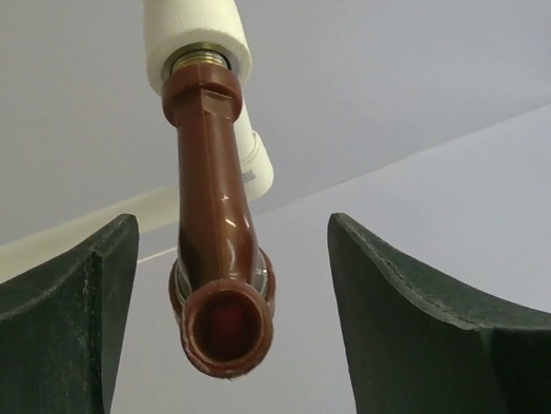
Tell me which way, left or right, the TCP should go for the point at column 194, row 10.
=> left
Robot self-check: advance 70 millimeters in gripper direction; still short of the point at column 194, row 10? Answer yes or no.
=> no
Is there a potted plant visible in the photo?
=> No, there is not.
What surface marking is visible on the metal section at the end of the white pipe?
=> The metal section has ridged screw threads around it.
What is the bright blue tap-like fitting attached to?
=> The tap-like fitting is brown rather than blue, and it is attached to a white pipe.
